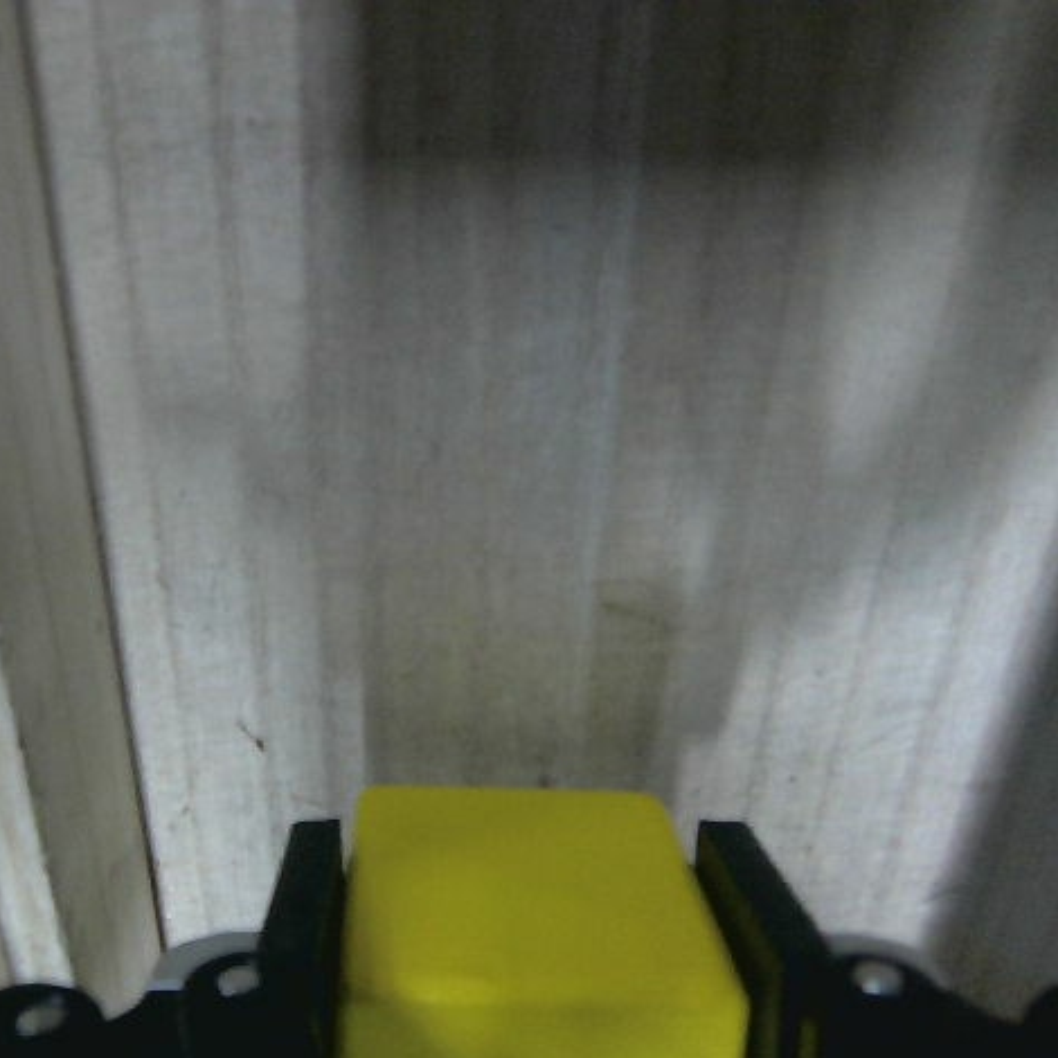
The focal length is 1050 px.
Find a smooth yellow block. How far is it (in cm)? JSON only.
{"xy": [534, 939], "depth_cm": 12.4}
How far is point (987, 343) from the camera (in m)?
0.15
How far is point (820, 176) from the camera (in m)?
0.14
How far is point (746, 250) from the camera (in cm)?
14.2
